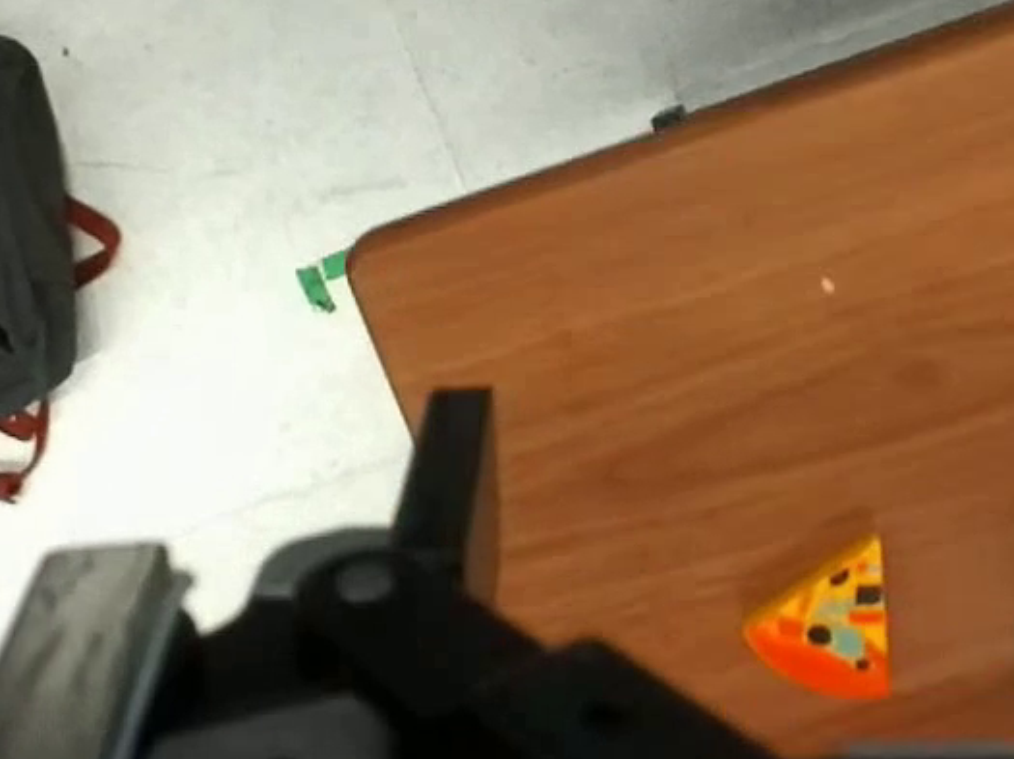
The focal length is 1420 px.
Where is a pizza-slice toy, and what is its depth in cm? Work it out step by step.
Pixel: (817, 636)
Edge pixels: (745, 623), (886, 617)
Apparent size = sqrt((886 - 745)^2 + (623 - 617)^2) = 141 px
Actual size: about 5.9 cm
Depth = focal length * actual size / apparent size = 1420 * 5.9 / 141 = 59.4 cm
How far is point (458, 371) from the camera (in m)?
0.609
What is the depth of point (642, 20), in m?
1.345
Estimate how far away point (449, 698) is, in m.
0.096
